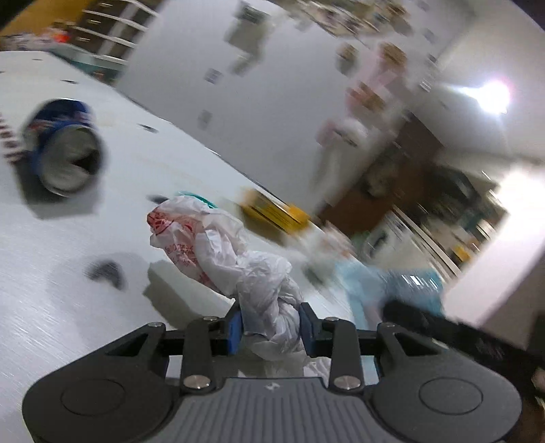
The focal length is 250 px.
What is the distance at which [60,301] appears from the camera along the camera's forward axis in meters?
0.10

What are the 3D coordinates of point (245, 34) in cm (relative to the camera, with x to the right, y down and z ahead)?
(-10.4, -84.5, 74.0)

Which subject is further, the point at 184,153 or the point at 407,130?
the point at 407,130

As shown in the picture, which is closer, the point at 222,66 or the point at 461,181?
the point at 222,66

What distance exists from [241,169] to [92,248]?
35.27 inches

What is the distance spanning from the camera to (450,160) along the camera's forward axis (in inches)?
88.55

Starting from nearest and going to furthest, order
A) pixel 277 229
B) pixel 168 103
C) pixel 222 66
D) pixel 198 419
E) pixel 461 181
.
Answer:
pixel 198 419 < pixel 277 229 < pixel 222 66 < pixel 168 103 < pixel 461 181

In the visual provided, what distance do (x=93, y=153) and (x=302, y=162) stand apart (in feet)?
2.86

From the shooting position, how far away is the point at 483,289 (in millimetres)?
1084

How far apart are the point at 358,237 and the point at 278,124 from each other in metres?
2.36

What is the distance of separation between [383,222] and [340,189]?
2.15 metres

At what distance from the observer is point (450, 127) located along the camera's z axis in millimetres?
1951

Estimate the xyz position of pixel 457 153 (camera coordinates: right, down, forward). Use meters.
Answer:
(2.096, -1.077, 2.169)

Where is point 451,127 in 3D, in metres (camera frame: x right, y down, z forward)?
(1.859, -1.256, 1.933)

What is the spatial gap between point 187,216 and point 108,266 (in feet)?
0.23

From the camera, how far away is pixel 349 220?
10.186ft

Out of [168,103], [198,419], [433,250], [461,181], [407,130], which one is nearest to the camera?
[198,419]

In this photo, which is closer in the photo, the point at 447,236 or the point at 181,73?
the point at 181,73

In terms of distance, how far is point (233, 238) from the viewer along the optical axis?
5.47 inches

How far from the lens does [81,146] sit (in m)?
0.13

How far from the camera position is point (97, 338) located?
0.11 m

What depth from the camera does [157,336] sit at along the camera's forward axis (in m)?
0.08

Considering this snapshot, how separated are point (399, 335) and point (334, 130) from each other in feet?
2.97
